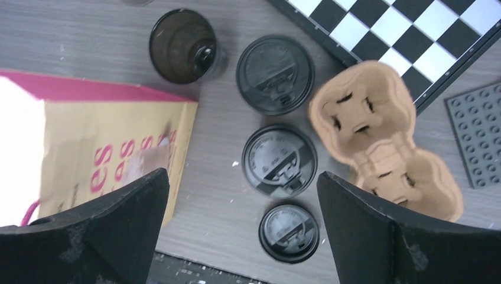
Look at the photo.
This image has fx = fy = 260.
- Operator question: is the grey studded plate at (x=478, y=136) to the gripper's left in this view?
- no
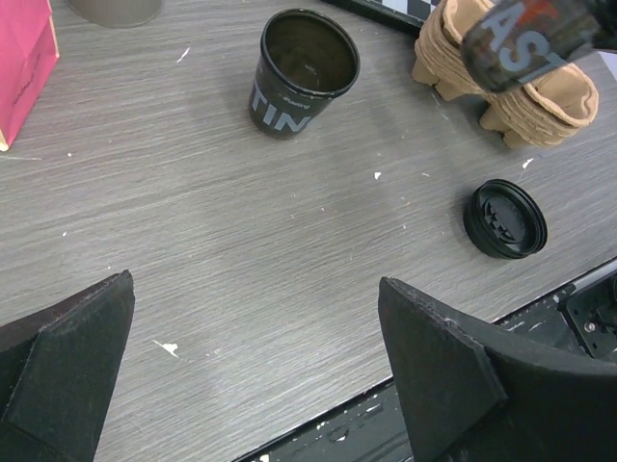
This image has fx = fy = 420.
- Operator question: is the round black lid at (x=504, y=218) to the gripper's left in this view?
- no
